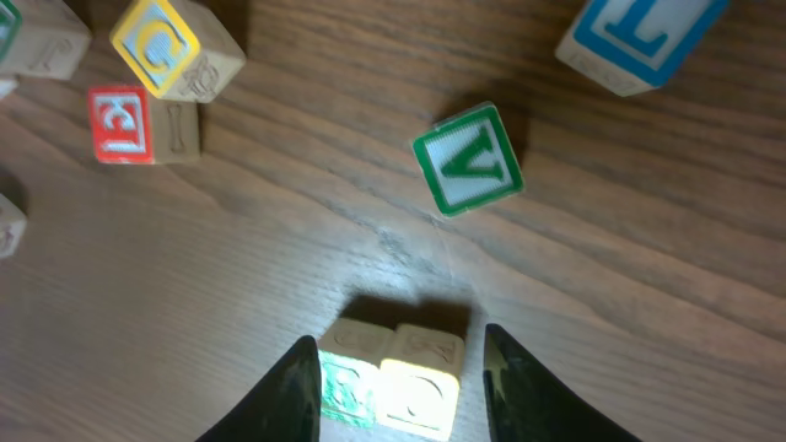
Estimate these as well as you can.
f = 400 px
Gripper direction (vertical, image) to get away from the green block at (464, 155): down.
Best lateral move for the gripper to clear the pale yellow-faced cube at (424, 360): left.
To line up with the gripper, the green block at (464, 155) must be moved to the left in this image.
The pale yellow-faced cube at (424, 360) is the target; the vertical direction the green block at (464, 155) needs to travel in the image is down.
